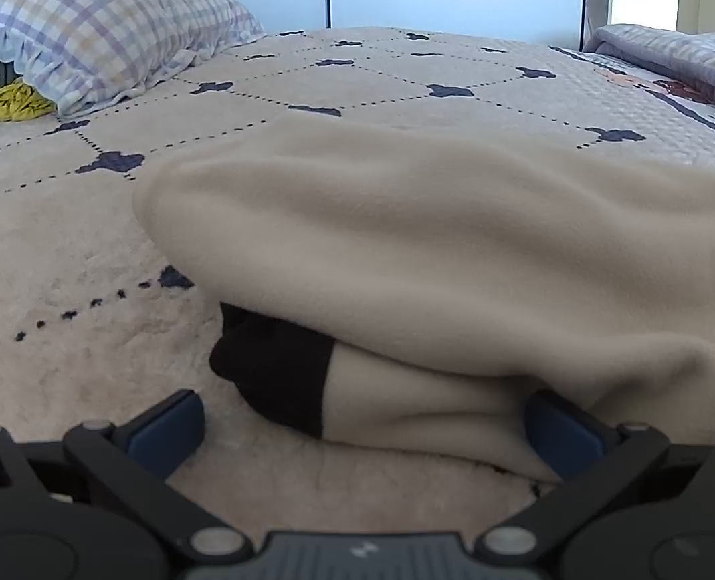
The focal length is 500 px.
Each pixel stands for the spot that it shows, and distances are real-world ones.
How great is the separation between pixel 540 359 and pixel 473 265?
0.03 m

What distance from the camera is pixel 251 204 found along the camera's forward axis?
14.1 centimetres

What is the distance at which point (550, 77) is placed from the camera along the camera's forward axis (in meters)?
0.66

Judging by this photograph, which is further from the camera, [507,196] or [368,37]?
[368,37]

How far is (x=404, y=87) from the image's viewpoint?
0.57 m

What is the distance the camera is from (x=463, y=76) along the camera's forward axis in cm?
64.4

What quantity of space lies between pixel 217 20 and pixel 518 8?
1027 mm

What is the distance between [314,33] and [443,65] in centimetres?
54.0

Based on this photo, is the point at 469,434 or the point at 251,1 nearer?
the point at 469,434

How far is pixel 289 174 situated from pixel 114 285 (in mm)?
123

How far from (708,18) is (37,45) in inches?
101.65

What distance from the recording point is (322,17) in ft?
4.77

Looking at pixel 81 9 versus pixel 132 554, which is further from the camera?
pixel 81 9

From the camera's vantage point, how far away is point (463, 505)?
0.12 metres

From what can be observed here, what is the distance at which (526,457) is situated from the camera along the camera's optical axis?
0.403 ft

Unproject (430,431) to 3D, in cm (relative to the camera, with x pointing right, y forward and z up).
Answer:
(1.9, 12.8, -3.8)

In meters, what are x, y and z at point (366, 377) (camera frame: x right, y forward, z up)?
(0.002, 0.125, -0.022)

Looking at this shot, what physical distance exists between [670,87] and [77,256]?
878mm

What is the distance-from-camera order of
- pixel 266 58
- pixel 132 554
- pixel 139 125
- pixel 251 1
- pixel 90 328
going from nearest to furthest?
pixel 132 554
pixel 90 328
pixel 139 125
pixel 266 58
pixel 251 1

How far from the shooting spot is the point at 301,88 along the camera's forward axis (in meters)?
0.57

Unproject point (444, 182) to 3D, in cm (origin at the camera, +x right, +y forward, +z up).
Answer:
(2.4, 13.7, 3.0)

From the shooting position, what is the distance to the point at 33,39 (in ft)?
1.73

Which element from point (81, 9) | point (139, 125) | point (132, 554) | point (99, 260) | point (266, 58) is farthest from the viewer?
point (266, 58)
